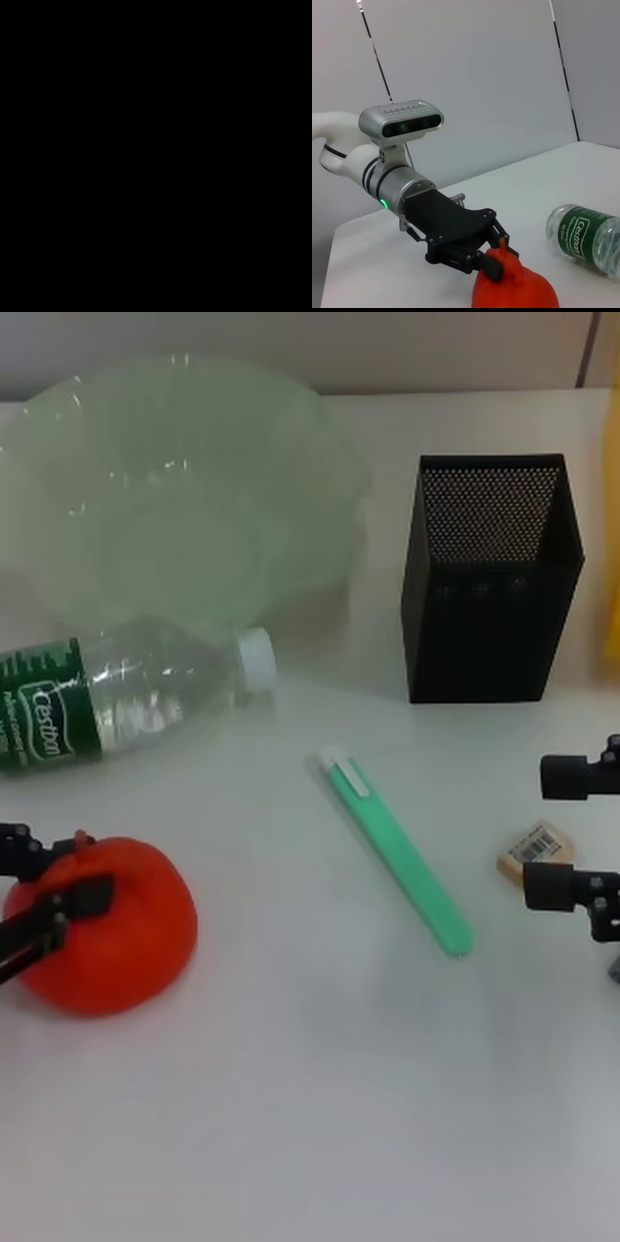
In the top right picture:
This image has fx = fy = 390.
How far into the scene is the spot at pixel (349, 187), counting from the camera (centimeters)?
85.4 cm.

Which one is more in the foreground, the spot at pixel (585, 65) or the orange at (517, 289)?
The orange at (517, 289).

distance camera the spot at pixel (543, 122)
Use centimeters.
92.3 cm.

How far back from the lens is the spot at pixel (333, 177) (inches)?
32.9 in.

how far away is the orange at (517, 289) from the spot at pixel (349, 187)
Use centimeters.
59.2 cm.

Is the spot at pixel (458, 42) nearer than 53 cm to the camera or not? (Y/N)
N.

